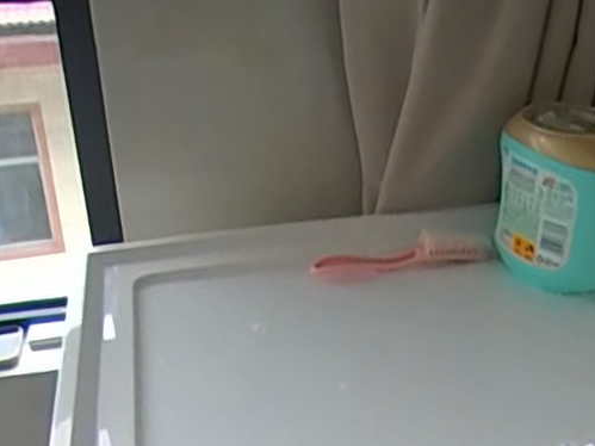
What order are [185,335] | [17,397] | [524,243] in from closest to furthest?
[524,243], [185,335], [17,397]

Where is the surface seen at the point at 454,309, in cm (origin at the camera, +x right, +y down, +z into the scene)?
(17.1, 9.4, 89.1)

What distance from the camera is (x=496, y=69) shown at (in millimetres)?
859

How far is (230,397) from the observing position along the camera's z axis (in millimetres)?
952

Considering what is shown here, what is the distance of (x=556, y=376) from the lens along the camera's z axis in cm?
86.9

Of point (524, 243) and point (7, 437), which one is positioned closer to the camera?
point (524, 243)

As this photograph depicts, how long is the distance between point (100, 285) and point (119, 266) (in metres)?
0.03

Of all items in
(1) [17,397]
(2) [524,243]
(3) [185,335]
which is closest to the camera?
(2) [524,243]

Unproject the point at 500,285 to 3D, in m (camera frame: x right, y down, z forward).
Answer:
(0.216, 0.067, 0.868)

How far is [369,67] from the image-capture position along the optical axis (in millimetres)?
974

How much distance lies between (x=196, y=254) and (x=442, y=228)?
10.62 inches

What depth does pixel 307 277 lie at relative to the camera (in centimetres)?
87.7

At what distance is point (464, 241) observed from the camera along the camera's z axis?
0.90 metres

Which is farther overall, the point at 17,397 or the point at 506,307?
the point at 17,397

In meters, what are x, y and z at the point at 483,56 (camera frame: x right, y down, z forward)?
(0.192, -0.172, 0.844)

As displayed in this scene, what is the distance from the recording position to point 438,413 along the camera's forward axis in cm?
96.1

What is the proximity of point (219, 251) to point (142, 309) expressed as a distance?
0.10m

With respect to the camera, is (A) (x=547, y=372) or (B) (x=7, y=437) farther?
(B) (x=7, y=437)

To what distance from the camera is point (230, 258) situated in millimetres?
878

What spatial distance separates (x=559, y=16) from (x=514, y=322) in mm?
326

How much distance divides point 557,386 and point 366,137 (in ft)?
1.33

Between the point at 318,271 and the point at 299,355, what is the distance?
0.359ft

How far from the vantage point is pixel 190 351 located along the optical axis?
908 mm
